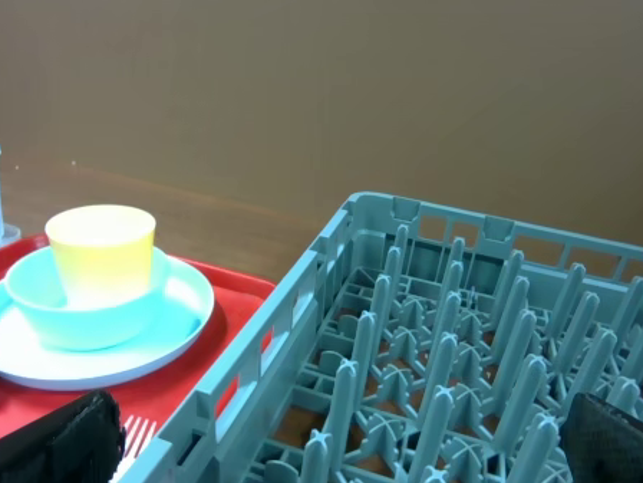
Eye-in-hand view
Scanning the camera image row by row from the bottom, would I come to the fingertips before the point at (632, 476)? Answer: no
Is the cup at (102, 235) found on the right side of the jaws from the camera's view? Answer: no
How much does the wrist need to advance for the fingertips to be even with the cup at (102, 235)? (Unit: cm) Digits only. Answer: 26
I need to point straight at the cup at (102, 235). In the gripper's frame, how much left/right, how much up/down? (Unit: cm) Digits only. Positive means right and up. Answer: [-19, -8]
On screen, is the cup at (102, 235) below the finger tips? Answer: no
